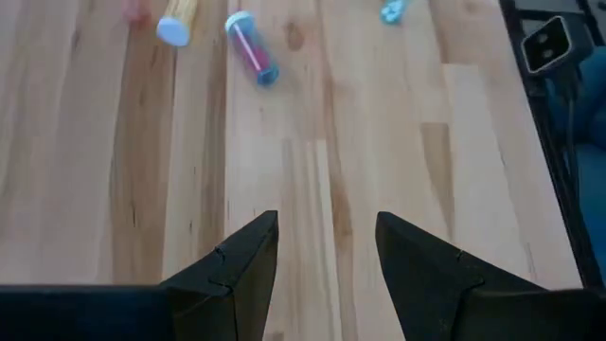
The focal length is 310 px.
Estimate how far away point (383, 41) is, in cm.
31.7
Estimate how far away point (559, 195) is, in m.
0.30
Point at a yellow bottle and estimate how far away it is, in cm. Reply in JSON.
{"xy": [177, 21], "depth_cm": 25.5}
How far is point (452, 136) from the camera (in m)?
0.30
